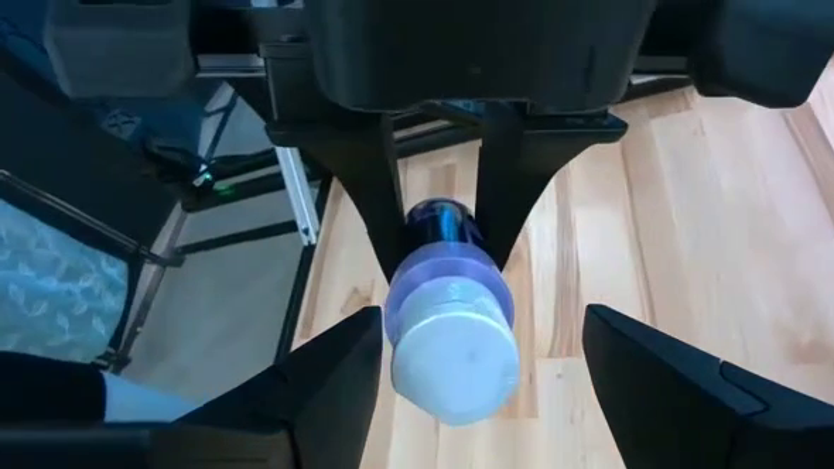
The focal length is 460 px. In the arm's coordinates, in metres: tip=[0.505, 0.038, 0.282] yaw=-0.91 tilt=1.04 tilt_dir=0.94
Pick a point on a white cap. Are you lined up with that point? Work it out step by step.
White cap: at (453, 370)
Where the gripper would land if lowered vertically: (494, 327)
Gap right in the picture ≈ -0.006 m
Gap up in the picture ≈ -0.013 m
Picture right, in the arm's axes = (cos(yaw), sin(yaw)) = (cos(-0.91), sin(-0.91)) = (0.614, -0.790)
Picture up, in the arm's axes = (-sin(yaw), cos(yaw)) = (0.790, 0.614)
Move = gap right * picture right + gap up * picture up = -0.006 * (0.614, -0.790) + (-0.013) * (0.790, 0.614) = (-0.014, -0.003) m
Target = tip + move = (0.505, 0.038) + (-0.014, -0.003) = (0.491, 0.035) m
Length of the move = sqrt((-0.014)^2 + (-0.003)^2) = 0.014 m
Lined up (within 0.02 m)? 0.014 < 0.02, so yes
